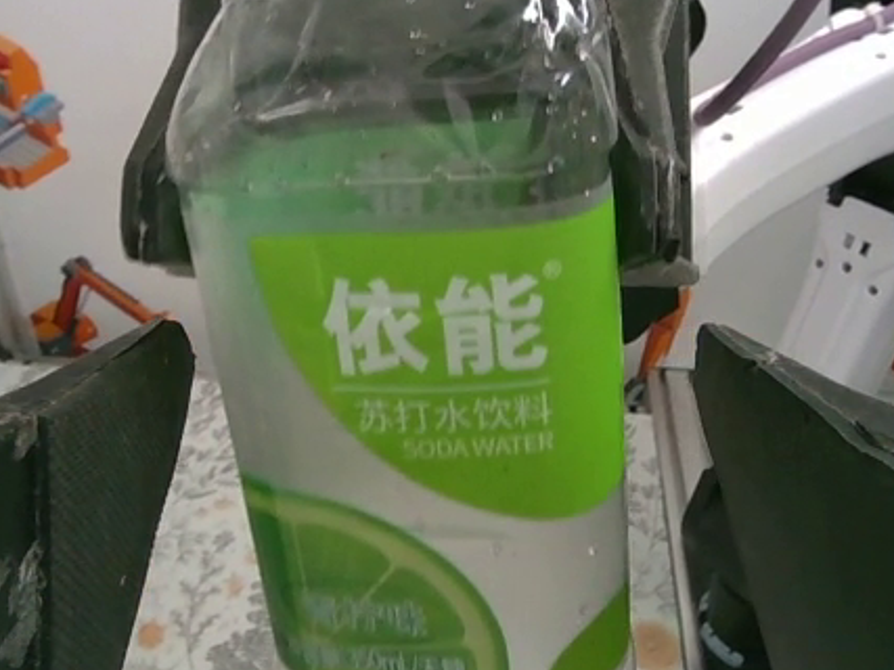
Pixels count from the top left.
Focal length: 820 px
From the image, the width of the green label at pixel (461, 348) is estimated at 3.8 centimeters.
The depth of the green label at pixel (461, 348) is 9.5 centimeters.
